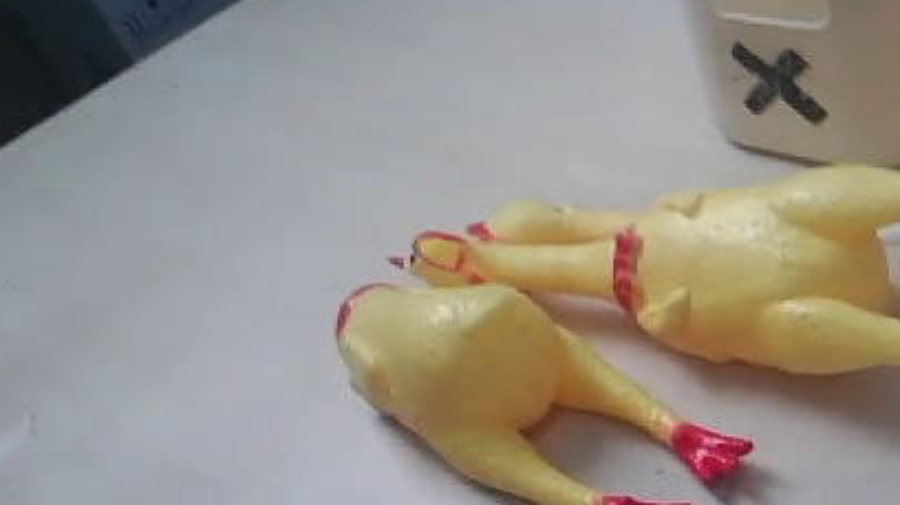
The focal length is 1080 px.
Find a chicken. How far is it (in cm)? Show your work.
Position in the image: (466, 367)
Edge pixels: (478, 481), (573, 335)
Size in pixels = √((573 − 478)² + (481 − 335)²) = 174 px
Real size ≈ 8.4 cm
Depth = focal length × real size / size in pixels = 1080 × 8.4 / 174 = 52.1 cm
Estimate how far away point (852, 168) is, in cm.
47.1
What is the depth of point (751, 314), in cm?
48.2
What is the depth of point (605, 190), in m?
0.673
